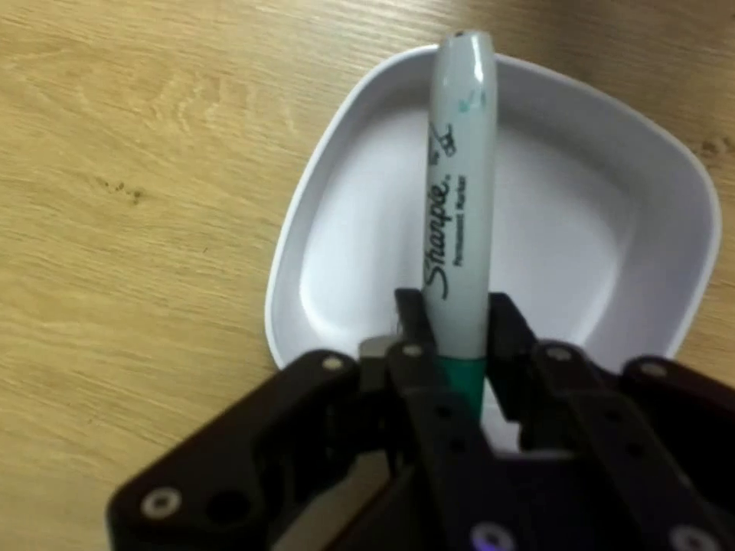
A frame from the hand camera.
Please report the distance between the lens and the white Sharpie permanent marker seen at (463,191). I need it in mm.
around 149 mm
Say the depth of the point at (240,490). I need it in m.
around 0.086 m
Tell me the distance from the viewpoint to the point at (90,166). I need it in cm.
around 30.6 cm
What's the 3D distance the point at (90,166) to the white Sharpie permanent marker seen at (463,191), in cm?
around 24.2 cm
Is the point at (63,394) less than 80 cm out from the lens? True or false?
true
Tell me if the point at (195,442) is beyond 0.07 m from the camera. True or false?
true
